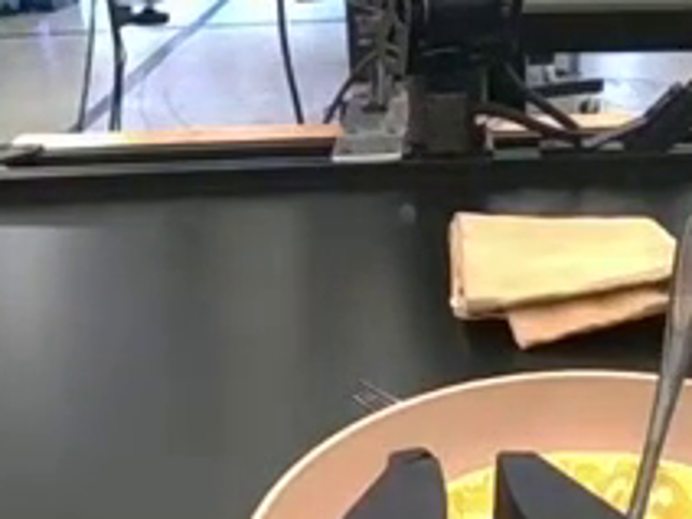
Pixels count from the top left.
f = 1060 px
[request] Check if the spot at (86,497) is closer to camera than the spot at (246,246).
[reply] yes
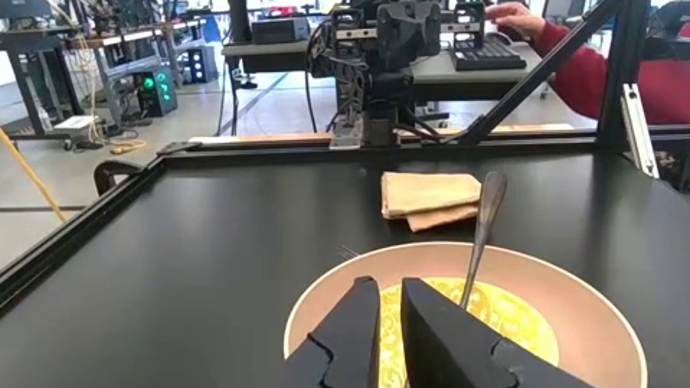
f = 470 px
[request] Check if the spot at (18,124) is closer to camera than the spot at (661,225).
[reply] no
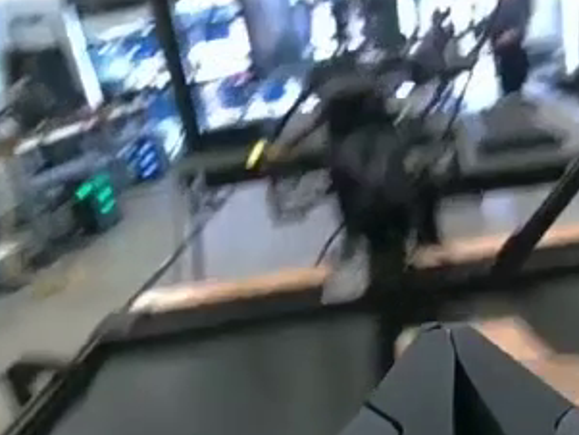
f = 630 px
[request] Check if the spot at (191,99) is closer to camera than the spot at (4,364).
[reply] yes
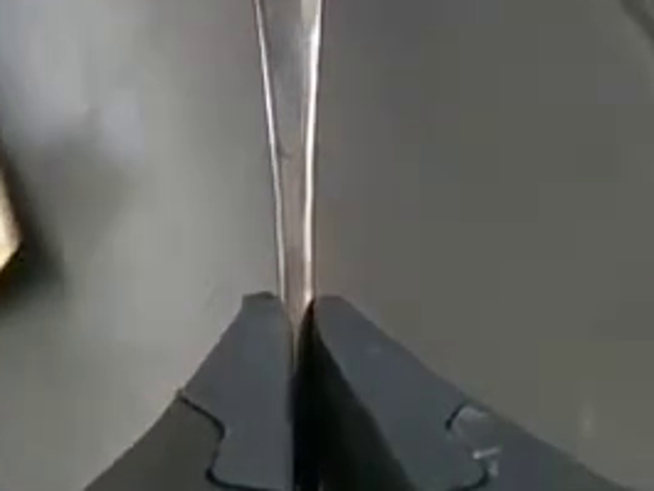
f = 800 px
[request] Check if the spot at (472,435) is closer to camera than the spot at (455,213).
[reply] yes
